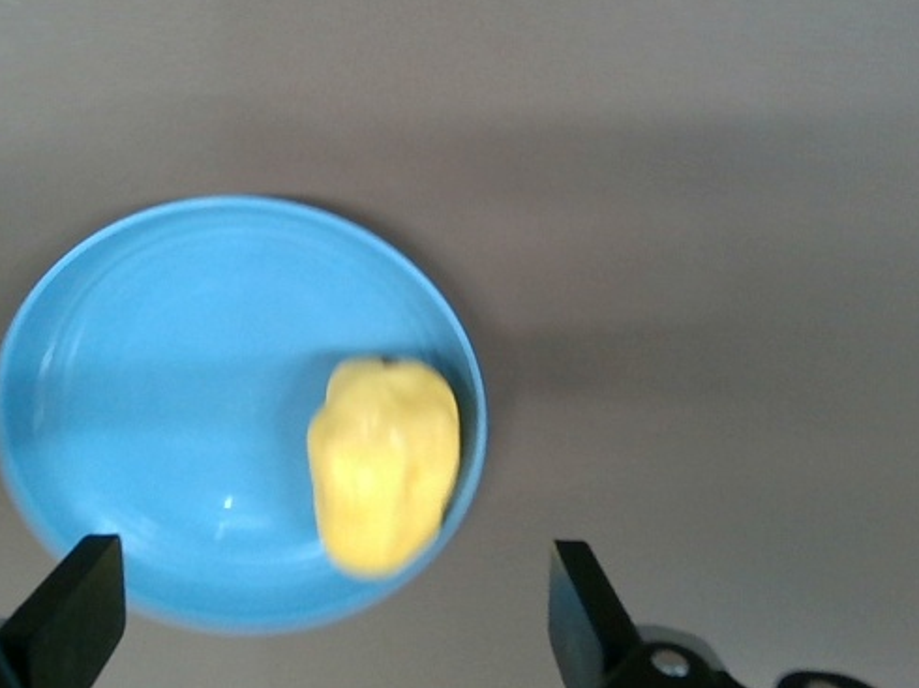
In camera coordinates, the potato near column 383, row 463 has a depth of 0.275 m.
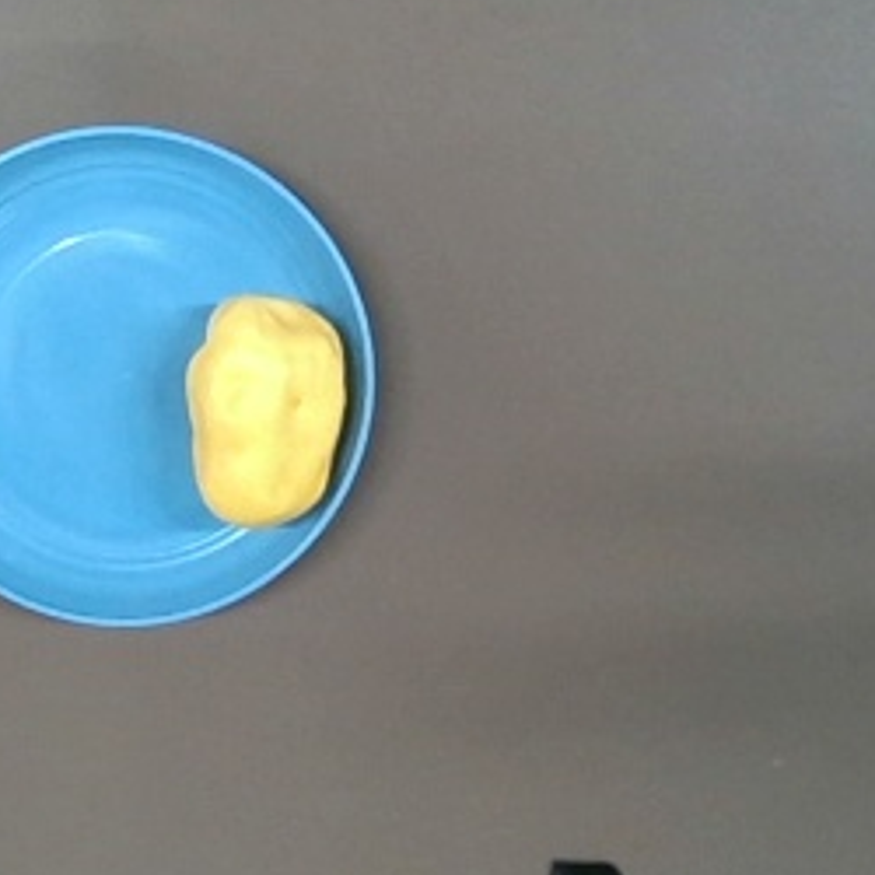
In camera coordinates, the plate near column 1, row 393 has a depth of 0.554 m.
